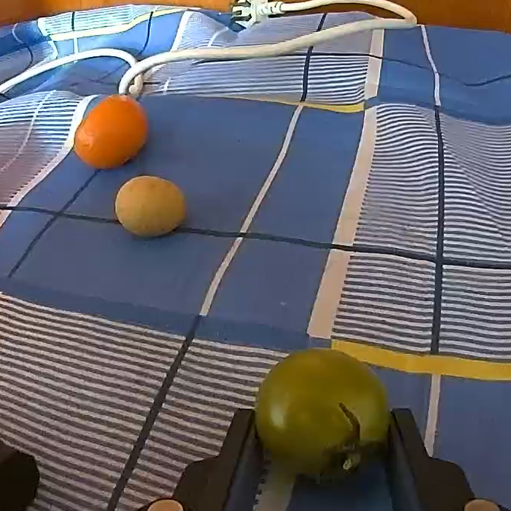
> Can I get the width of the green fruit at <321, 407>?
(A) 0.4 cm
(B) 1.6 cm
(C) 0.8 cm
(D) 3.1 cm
(D) 3.1 cm
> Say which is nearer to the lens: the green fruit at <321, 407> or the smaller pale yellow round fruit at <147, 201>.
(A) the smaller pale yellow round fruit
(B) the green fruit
(B) the green fruit
